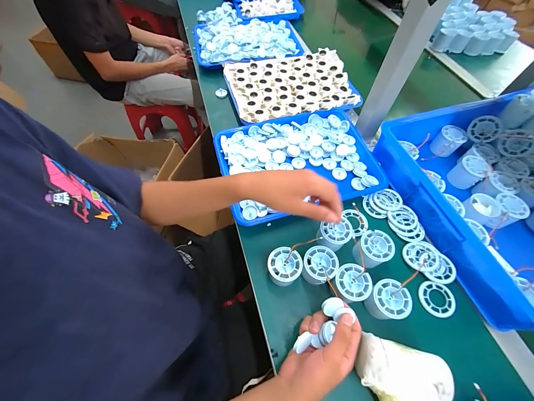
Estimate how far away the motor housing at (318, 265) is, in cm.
40.4
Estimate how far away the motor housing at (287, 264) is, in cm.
40.6
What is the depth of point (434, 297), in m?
0.395
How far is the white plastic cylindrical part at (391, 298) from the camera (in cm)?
37.9
